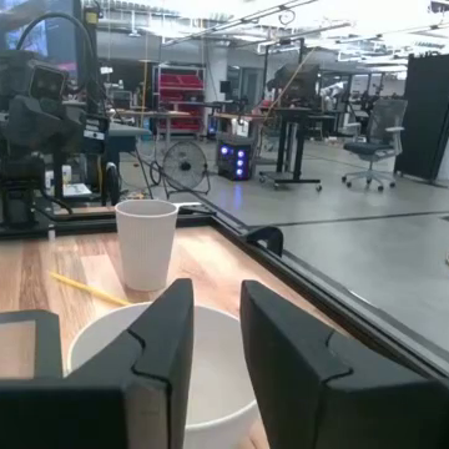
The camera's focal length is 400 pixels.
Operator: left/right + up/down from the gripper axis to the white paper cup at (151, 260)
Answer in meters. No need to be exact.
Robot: 0.05 to the left, then 0.17 down
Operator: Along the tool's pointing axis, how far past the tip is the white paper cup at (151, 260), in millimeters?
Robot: 384
